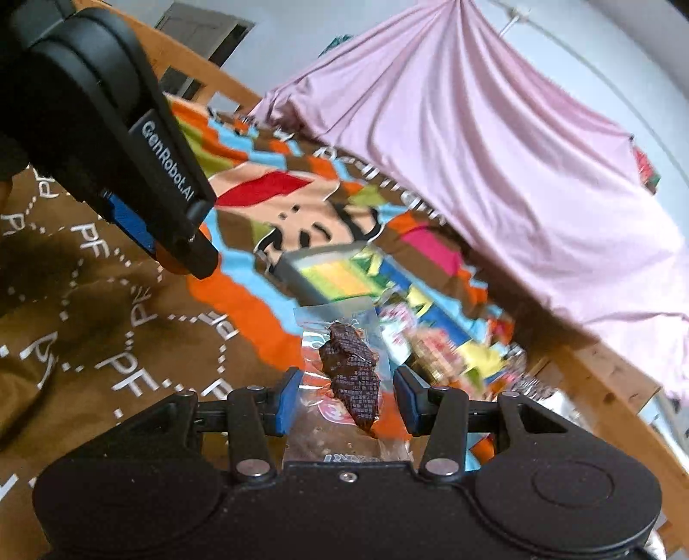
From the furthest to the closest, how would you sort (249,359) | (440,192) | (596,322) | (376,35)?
(376,35) > (440,192) > (596,322) > (249,359)

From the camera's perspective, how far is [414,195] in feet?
2.574

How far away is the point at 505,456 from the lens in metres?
0.055

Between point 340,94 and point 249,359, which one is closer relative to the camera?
point 249,359

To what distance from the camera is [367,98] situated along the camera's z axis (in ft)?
3.084

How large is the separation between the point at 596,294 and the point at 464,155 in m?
0.514

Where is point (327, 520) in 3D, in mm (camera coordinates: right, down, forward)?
(-4, 36, 43)

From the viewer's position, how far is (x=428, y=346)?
389 mm

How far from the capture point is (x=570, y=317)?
634 mm

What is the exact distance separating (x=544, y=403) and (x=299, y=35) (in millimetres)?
1605

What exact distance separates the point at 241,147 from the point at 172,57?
29.9 centimetres

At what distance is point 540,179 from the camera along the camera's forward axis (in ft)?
2.296

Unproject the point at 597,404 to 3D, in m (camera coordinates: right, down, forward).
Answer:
(0.451, 0.197, 0.430)

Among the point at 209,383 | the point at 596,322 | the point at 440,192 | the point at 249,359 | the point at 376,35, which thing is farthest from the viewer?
the point at 376,35

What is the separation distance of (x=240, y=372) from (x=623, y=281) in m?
0.851

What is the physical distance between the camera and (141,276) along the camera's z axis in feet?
0.677

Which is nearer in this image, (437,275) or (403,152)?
(437,275)

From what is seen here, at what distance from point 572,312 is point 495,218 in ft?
0.995

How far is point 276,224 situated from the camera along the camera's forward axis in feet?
1.695

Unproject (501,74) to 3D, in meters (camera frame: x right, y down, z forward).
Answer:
(0.497, -0.725, 0.777)

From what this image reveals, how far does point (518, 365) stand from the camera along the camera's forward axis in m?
0.629

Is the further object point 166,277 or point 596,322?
point 596,322

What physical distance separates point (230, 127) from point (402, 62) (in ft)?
2.397
